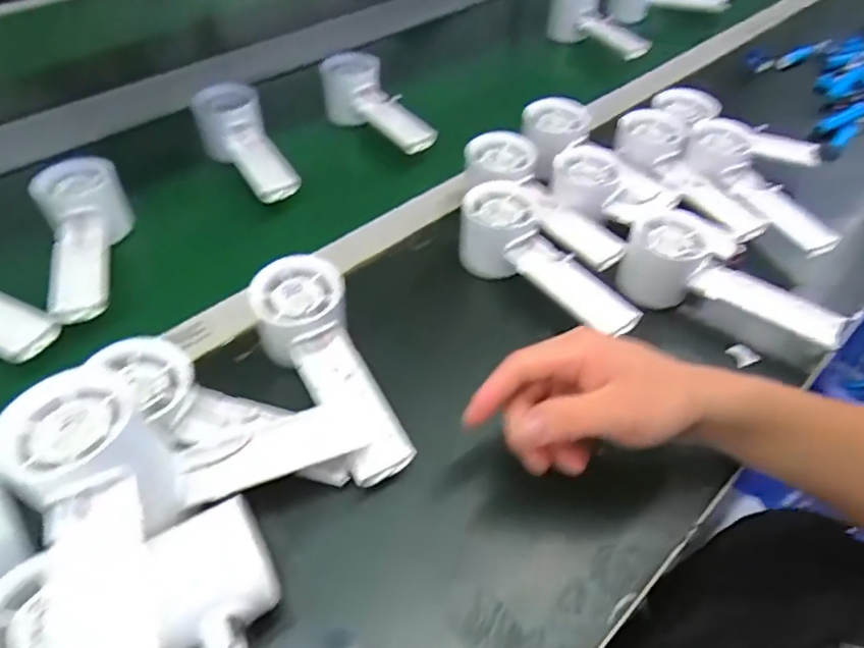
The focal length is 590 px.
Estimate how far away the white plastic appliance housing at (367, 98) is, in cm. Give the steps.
Endpoints: (332, 55), (412, 154)
Real size: about 13.0 cm
Size in the image = sqrt((412 - 332)^2 + (154 - 55)^2) = 127 px
Depth = focal length * real size / size in the image = 590 * 13.0 / 127 = 60.4 cm
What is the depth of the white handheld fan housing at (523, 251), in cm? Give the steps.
Endpoints: (472, 188), (616, 336)
Real size: about 15.9 cm
Size in the image = sqrt((616 - 472)^2 + (336 - 188)^2) = 206 px
Depth = focal length * real size / size in the image = 590 * 15.9 / 206 = 45.5 cm
